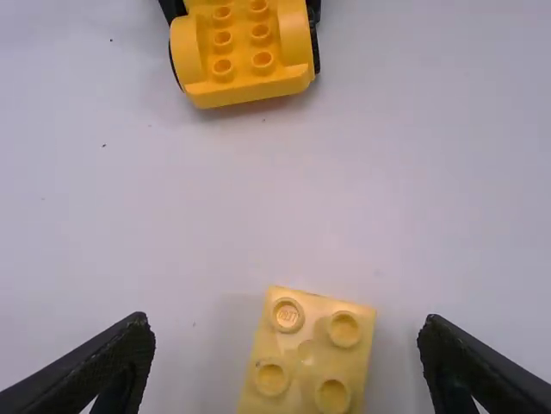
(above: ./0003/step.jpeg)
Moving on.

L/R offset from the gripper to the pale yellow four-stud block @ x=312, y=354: right 0.7 cm
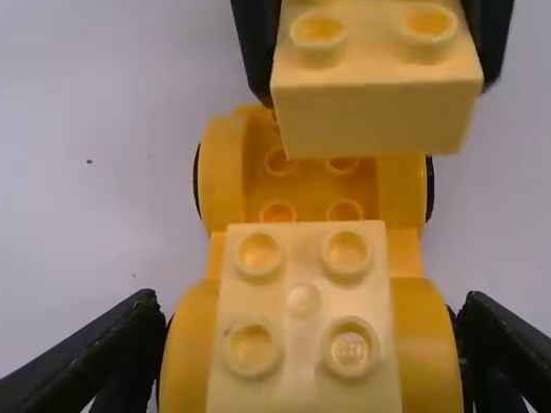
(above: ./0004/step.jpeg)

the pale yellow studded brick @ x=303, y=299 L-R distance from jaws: left 0.1 cm
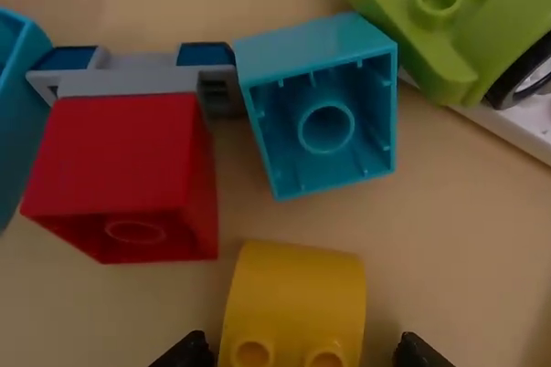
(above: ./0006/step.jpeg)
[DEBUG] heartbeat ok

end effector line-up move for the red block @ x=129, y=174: left 3.3 cm, up 5.1 cm
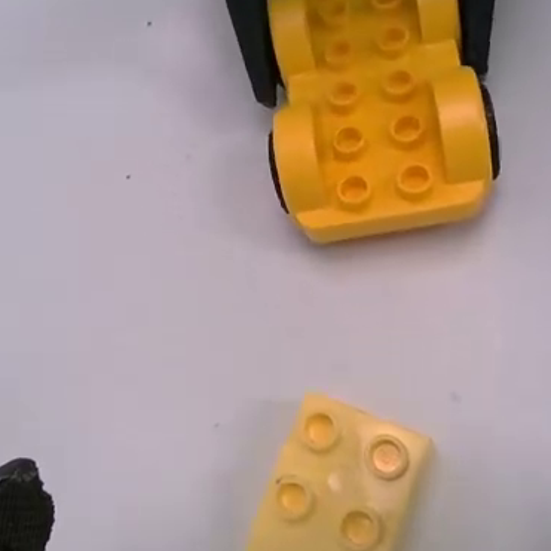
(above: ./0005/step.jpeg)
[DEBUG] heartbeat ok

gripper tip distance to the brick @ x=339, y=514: 3.8 cm
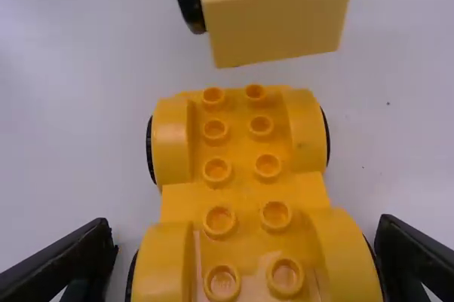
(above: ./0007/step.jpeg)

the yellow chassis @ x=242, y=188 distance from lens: 9.3 cm
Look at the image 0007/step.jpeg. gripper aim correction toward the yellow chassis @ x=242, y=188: left 0.1 cm, up 1.4 cm
